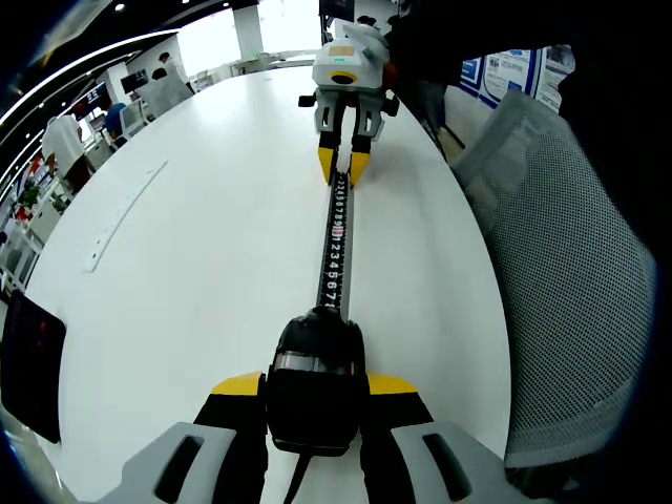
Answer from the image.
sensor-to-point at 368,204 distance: 0.26 metres
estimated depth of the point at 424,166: 0.30 metres
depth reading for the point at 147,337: 0.18 metres
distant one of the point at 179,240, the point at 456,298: The point at 179,240
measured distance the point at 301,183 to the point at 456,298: 0.24 metres
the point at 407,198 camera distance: 0.26 metres
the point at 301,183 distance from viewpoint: 0.29 metres
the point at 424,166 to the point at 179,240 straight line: 0.38 metres
